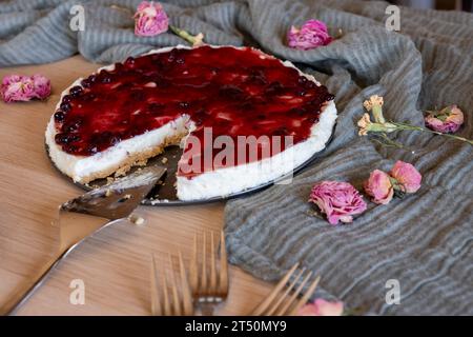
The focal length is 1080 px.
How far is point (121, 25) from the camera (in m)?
1.129
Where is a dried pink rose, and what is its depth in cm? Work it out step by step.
Position in the image: (337, 200)
Edge pixels: (312, 191), (364, 211)
Span in the image = √((364 − 312)² + (211 − 191)²) = 56 px
Real span ≈ 4.2 cm
Distance = focal length × real span / span in the image = 1080 × 4.2 / 56 = 81.0 cm
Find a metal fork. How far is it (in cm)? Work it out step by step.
Position in the image: (209, 274)
Edge pixels: (208, 315), (210, 232)
Span in the image = √((210 − 208)² + (315 − 232)²) = 83 px
Real span ≈ 5.8 cm
Distance = focal length × real span / span in the image = 1080 × 5.8 / 83 = 75.5 cm
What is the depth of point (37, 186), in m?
0.896
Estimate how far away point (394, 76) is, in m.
0.964
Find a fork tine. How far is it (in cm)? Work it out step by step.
Position in the image: (223, 266)
Edge pixels: (222, 231), (224, 295)
Span in the image = √((224 − 222)² + (295 − 231)²) = 64 px
Real span ≈ 4.5 cm
Distance = focal length × real span / span in the image = 1080 × 4.5 / 64 = 75.9 cm
